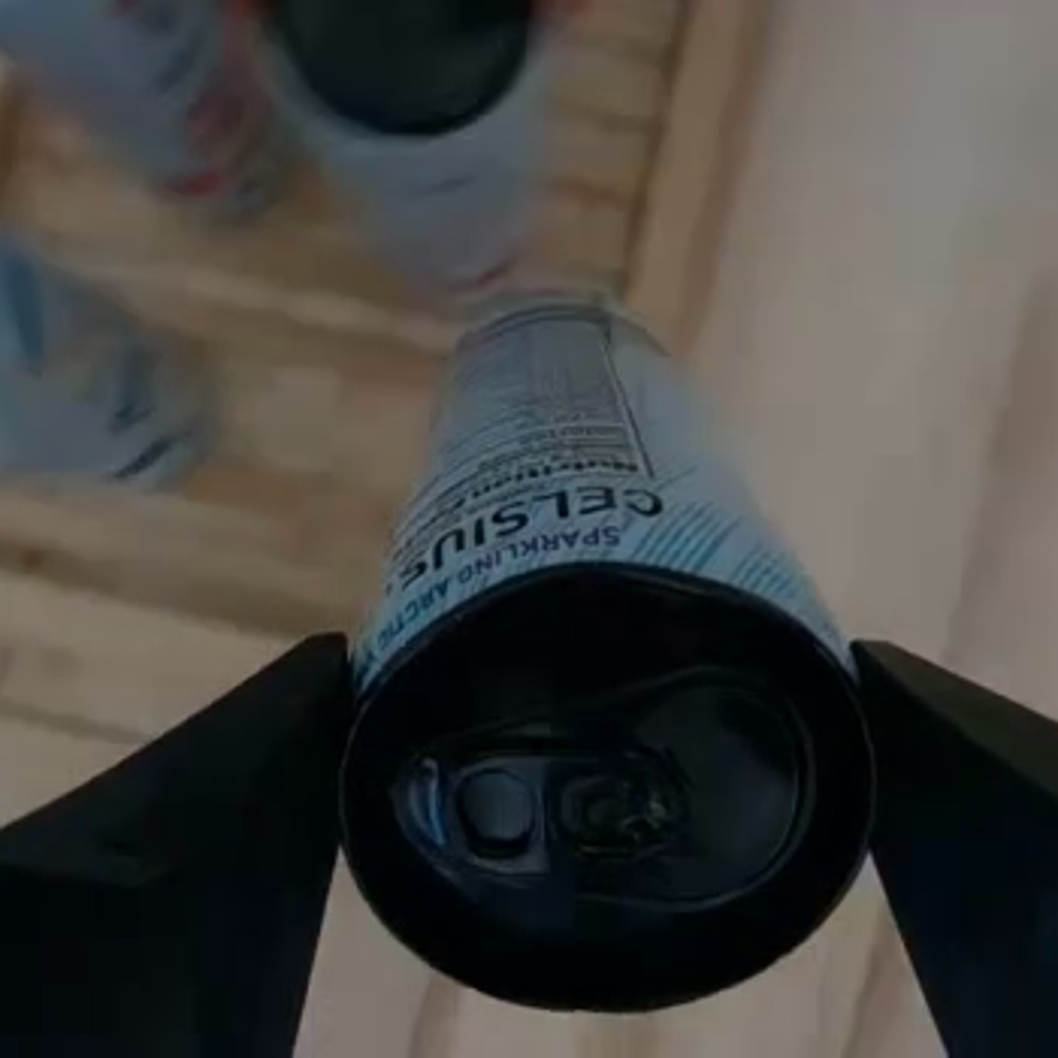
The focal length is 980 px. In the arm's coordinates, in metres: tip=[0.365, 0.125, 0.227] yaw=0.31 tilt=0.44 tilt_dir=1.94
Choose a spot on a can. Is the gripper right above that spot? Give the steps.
Can: pixel (609, 766)
Spot straight below the gripper: (623, 693)
Error right in the picture: about -0.002 m
Error up in the picture: about -0.006 m
Picture right, in the arm's axes = (cos(yaw), sin(yaw)) = (cos(0.31), sin(0.31)) = (0.952, 0.305)
Picture up, in the arm's axes = (-sin(yaw), cos(yaw)) = (-0.305, 0.952)
Move = error right * picture right + error up * picture up = -0.002 * (0.952, 0.305) + (-0.006) * (-0.305, 0.952) = (0.000, -0.006) m
Goal = tip + move = (0.365, 0.125) + (0.000, -0.006) = (0.365, 0.119) m
Distance to move = sqrt(0.000^2 + (-0.006)^2) = 0.006 m
Lined up (within 0.02 m)? 0.006 < 0.02, so yes
